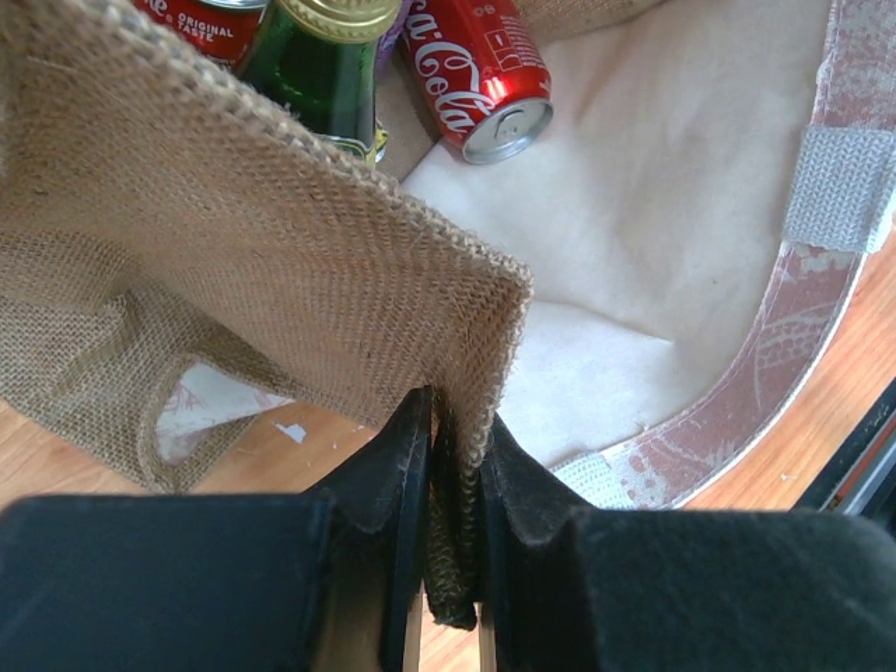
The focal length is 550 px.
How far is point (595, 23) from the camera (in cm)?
27.9
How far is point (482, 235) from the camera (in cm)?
29.5
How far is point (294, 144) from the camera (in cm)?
8.5
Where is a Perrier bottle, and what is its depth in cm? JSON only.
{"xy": [312, 56], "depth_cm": 12.9}
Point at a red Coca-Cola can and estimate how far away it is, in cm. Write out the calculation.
Position in the image: (483, 77)
Endpoints: (426, 95), (532, 45)
Span in pixels = √((532 − 426)² + (95 − 45)²) = 117 px
True span ≈ 5.8 cm
Depth = focal length × true span / span in pixels = 550 × 5.8 / 117 = 27.3 cm
